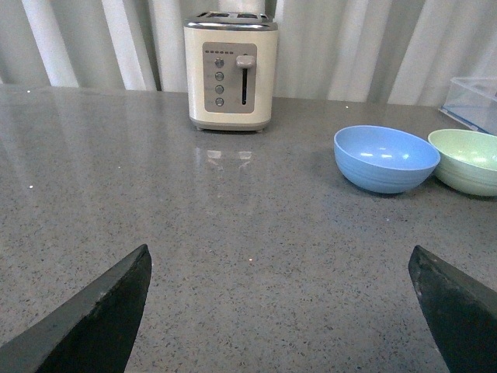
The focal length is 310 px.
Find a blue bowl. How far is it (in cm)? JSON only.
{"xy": [384, 159], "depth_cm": 45.4}
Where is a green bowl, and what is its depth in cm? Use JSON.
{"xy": [467, 167], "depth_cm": 37.8}
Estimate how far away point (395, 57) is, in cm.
73.5
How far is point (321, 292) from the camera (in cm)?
26.7
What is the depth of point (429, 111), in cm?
73.7
